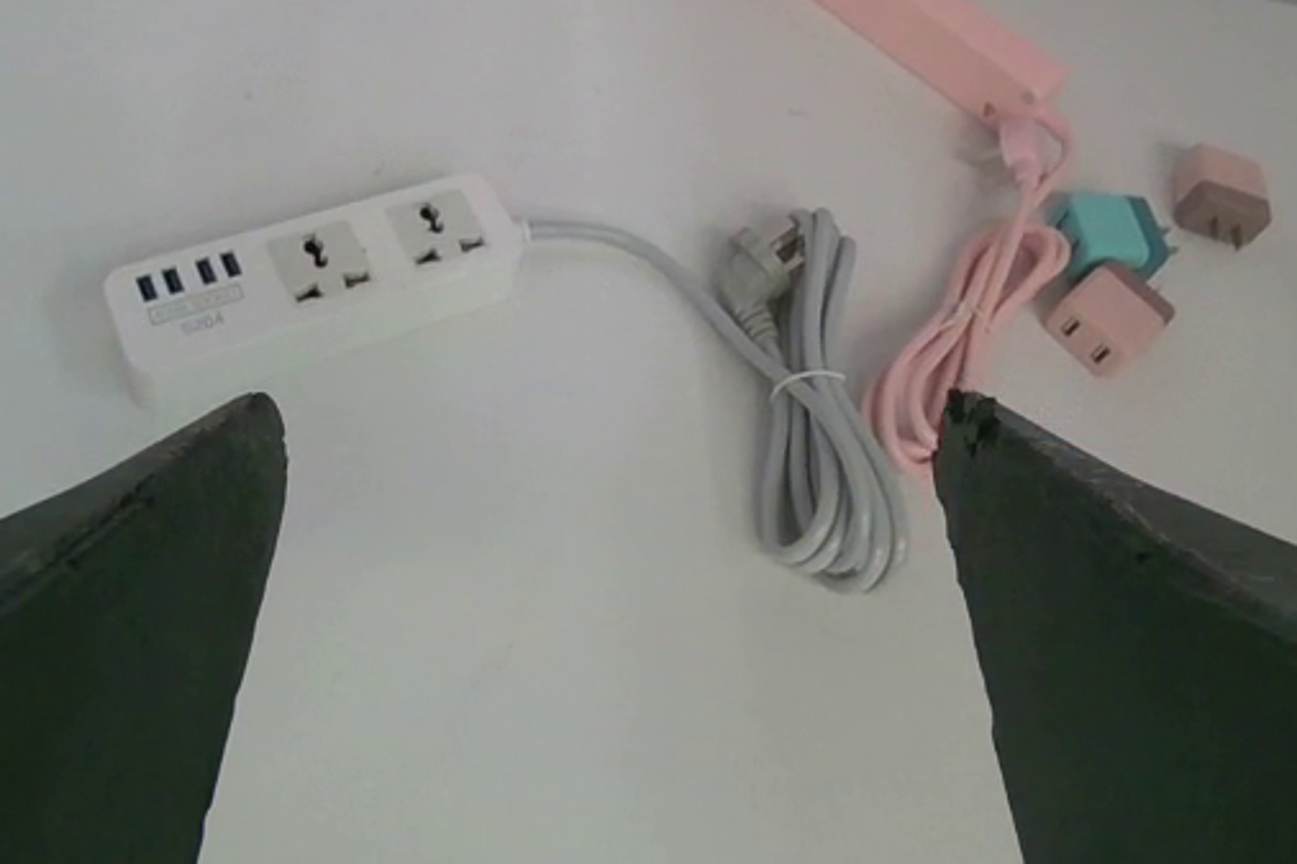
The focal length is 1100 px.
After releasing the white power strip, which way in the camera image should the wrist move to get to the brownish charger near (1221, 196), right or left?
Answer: right
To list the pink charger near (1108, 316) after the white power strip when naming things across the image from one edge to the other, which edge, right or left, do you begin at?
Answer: left
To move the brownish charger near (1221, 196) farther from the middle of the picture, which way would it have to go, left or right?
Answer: right
